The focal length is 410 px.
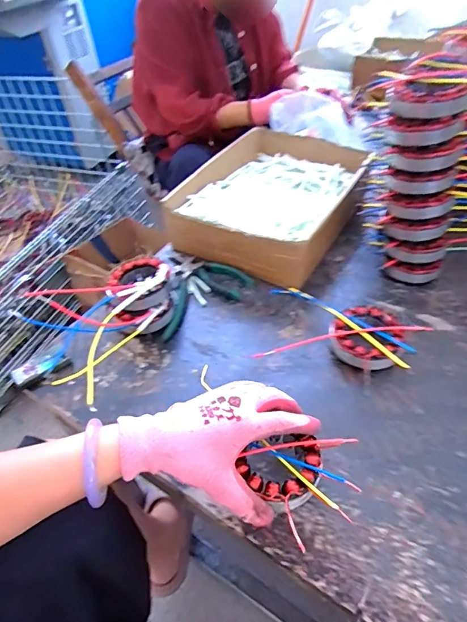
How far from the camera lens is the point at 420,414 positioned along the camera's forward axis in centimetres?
45.2

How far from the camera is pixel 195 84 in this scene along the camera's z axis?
3.184 ft

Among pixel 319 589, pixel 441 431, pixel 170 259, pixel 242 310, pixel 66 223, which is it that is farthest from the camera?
pixel 66 223

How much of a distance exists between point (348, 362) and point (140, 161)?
904 millimetres

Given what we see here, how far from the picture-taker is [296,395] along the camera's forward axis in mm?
475

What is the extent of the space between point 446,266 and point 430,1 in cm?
122.2

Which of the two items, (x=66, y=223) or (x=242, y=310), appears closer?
(x=242, y=310)

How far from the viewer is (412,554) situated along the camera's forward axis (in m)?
0.356

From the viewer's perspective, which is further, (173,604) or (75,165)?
(75,165)

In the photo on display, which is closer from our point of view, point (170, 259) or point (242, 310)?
point (242, 310)

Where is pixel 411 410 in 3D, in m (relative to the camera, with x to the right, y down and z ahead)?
(0.198, 0.111, 0.455)

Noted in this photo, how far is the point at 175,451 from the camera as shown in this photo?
0.329m

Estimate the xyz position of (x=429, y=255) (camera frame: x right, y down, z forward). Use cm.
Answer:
(27.5, -7.7, 57.3)

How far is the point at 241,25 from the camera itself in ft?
3.306

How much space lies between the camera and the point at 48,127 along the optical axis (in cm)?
133.7

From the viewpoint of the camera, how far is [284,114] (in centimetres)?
77.6

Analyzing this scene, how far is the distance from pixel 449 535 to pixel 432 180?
39.4 centimetres

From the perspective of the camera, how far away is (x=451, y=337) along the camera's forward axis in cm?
52.6

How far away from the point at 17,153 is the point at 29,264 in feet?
2.225

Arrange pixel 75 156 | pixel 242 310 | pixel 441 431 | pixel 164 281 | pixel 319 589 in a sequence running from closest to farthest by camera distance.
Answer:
pixel 319 589, pixel 441 431, pixel 164 281, pixel 242 310, pixel 75 156

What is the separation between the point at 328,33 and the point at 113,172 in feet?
2.837

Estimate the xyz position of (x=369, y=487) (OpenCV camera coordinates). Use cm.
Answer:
(13.2, 17.2, 39.8)

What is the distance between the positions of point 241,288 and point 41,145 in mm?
1190
